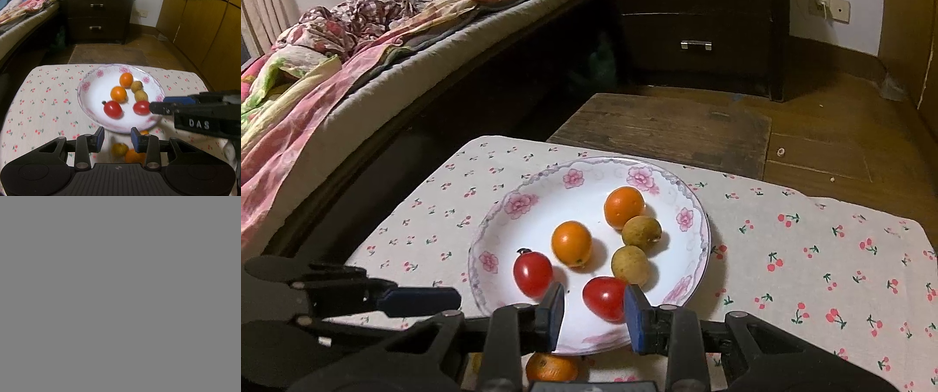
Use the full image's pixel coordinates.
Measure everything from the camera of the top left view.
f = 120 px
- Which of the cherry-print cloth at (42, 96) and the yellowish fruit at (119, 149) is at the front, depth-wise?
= yellowish fruit
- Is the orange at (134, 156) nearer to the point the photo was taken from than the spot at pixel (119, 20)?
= yes
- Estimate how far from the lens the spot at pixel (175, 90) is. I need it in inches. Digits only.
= 12.5
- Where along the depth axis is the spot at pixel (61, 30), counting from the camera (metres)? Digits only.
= 0.725
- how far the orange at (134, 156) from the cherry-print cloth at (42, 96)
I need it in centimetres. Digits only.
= 23.5
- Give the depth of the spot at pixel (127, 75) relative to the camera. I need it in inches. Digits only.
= 10.7
